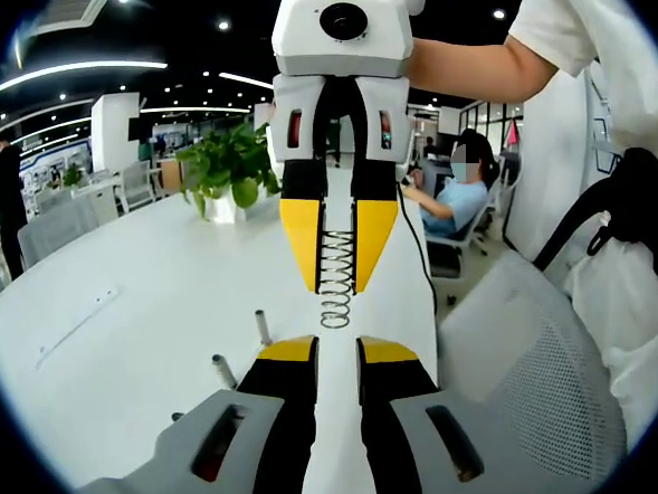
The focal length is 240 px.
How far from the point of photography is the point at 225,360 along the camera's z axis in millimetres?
208

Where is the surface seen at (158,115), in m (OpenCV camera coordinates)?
(-4.431, -3.299, 4.197)

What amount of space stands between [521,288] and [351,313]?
0.818 ft

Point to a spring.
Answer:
(336, 277)

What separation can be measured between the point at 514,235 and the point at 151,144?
5.362 m

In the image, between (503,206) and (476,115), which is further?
(476,115)

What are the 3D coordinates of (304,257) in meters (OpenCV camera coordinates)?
(-0.012, 0.005, 0.115)

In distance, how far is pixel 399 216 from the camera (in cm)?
78.6

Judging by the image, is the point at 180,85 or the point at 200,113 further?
the point at 200,113

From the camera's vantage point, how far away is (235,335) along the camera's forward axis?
1.000 feet

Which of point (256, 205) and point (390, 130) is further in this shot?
point (256, 205)

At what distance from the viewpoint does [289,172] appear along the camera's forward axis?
115 millimetres

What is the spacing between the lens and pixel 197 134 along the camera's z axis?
16.860 feet

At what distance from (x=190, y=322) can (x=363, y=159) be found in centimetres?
34.9

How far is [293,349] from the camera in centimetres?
9.5

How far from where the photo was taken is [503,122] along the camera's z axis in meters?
3.099

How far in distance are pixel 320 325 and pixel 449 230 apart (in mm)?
887

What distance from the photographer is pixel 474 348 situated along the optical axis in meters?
0.235
